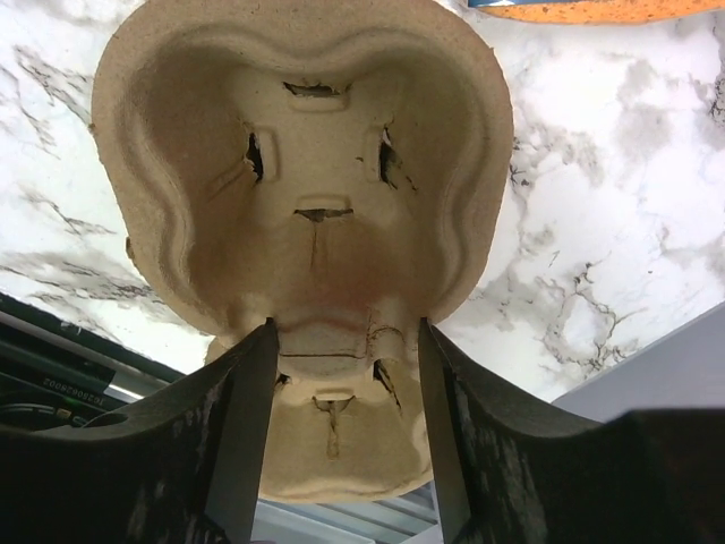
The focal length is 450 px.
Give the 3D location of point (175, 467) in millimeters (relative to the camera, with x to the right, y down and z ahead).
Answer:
(-29, 29, 66)

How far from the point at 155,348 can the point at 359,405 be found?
0.382 feet

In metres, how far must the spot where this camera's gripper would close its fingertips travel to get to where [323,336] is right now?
0.008

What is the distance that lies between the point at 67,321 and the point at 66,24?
0.14m

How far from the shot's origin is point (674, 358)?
0.28 m

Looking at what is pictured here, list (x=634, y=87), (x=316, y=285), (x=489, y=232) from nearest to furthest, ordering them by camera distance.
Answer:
1. (x=489, y=232)
2. (x=316, y=285)
3. (x=634, y=87)

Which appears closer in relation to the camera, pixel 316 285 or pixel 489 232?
pixel 489 232

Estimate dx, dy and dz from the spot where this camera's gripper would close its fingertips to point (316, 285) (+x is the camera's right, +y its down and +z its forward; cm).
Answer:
(-1.1, -1.6, 0.5)

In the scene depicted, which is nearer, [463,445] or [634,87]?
[463,445]

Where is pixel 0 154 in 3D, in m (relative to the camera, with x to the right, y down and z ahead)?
(-0.143, -0.047, 0.172)

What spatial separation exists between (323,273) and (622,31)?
14.1cm

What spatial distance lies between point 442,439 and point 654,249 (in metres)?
0.19

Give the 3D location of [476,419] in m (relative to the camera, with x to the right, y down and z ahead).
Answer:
(0.018, 0.024, 0.072)

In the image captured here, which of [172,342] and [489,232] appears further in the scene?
[172,342]

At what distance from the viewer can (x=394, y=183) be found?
0.522 ft

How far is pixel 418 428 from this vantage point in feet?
0.62

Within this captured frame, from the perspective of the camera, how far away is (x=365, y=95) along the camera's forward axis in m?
0.14

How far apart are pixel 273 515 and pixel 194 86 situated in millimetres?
356

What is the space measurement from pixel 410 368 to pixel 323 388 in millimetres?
80

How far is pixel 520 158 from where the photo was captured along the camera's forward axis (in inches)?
7.47

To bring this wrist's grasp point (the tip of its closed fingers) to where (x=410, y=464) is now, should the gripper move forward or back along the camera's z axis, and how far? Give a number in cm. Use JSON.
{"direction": "forward", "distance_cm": 5.9}

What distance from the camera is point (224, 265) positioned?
0.496 ft

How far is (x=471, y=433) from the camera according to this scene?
74 mm

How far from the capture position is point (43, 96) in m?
0.16

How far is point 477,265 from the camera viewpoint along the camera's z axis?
13.4 centimetres

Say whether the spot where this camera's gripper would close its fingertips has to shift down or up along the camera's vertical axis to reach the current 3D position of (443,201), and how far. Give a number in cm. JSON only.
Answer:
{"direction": "up", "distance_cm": 4.0}

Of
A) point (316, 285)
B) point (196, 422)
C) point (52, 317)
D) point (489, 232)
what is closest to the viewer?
point (196, 422)
